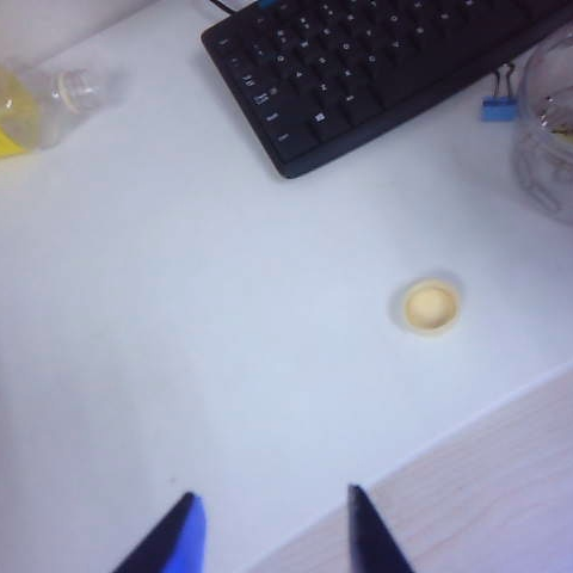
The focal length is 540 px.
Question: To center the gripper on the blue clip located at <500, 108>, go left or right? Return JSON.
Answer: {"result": "right"}

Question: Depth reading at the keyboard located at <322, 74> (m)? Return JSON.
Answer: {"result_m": 0.378}

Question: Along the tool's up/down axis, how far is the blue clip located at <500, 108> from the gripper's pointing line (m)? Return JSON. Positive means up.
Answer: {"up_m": 0.010}

